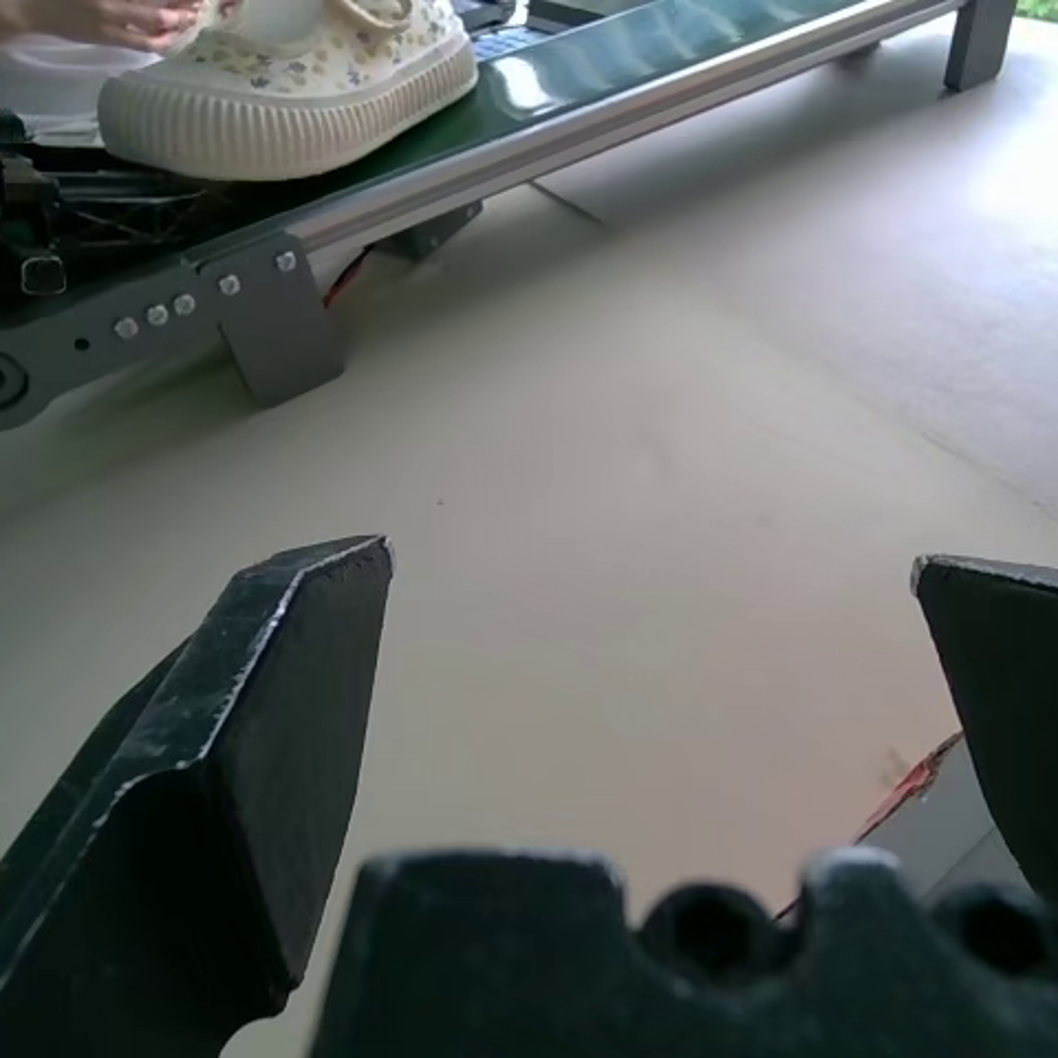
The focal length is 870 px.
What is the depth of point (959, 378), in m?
0.310
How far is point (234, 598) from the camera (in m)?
0.074
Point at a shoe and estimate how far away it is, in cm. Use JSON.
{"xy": [292, 89], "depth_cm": 30.2}
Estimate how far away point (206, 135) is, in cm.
28.8
